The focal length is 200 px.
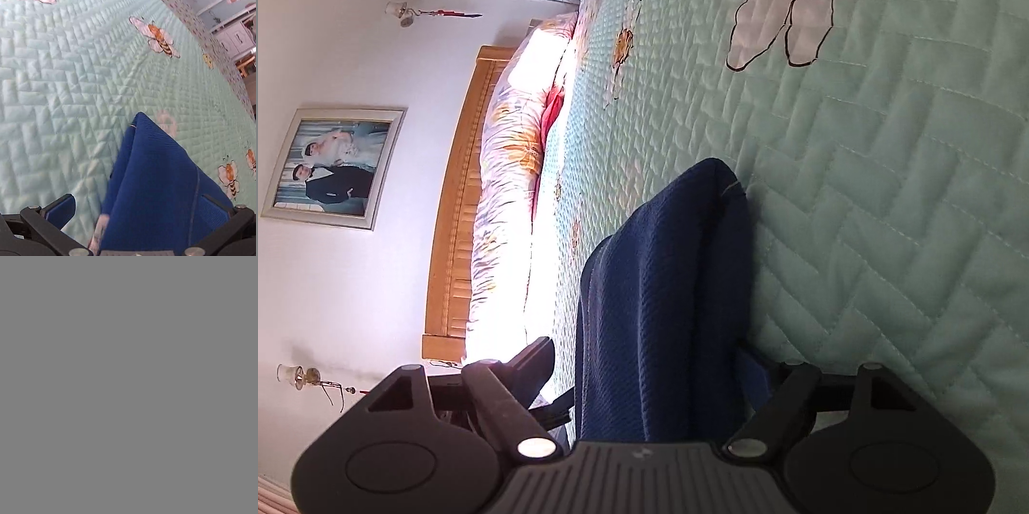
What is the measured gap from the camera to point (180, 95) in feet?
1.266

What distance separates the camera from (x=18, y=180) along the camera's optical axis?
0.432 ft

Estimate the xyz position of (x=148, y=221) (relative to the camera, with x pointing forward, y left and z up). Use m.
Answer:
(0.162, -0.019, -0.085)

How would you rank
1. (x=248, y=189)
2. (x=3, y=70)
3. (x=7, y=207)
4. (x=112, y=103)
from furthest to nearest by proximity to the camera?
(x=248, y=189) > (x=112, y=103) > (x=3, y=70) > (x=7, y=207)

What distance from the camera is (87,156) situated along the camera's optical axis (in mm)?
186

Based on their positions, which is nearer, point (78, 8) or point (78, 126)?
point (78, 126)

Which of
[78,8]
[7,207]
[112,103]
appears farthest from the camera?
[78,8]

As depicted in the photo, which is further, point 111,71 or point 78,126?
point 111,71

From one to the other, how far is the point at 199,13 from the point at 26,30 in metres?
2.307

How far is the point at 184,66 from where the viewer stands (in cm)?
49.2

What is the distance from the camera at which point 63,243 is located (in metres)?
0.066

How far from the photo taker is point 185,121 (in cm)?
35.6

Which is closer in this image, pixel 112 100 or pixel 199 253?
pixel 199 253

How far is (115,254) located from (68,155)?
4.97 inches

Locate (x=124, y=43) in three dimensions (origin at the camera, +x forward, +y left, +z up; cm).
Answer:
(32.7, 0.8, 15.1)

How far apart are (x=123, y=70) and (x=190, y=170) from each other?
0.559ft

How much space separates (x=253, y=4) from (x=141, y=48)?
89.91 inches

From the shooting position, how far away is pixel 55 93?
0.190 meters

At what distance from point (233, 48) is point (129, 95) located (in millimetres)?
2392

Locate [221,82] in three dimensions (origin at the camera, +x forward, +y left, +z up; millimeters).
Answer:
(744, -388, 201)

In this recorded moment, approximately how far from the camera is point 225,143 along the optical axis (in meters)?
0.482

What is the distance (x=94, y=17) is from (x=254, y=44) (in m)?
2.407

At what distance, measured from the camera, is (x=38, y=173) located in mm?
146
